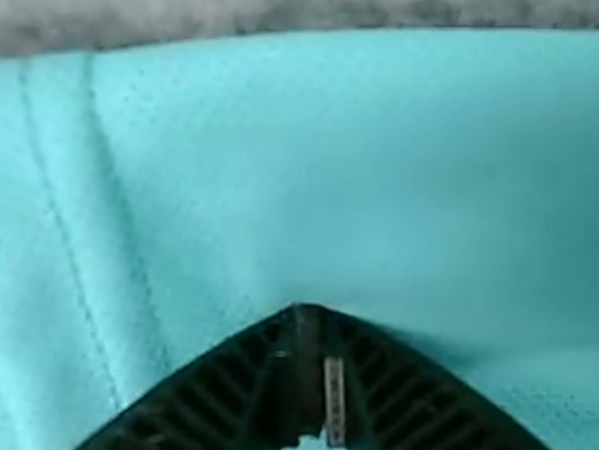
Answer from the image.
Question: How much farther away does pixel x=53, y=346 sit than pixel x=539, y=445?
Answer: 2.2 cm

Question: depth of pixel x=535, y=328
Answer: 11.5 cm

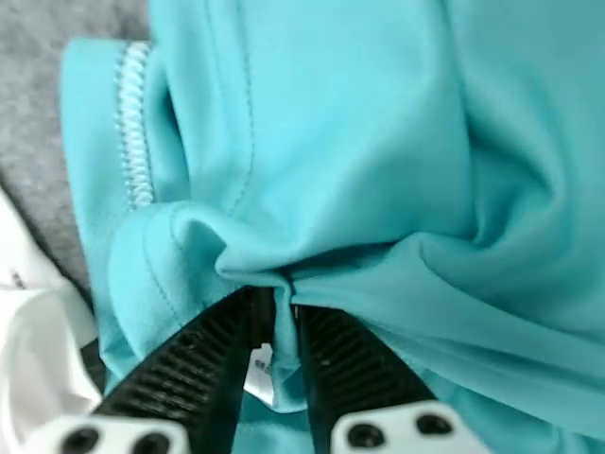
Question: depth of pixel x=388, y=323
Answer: 11.5 cm

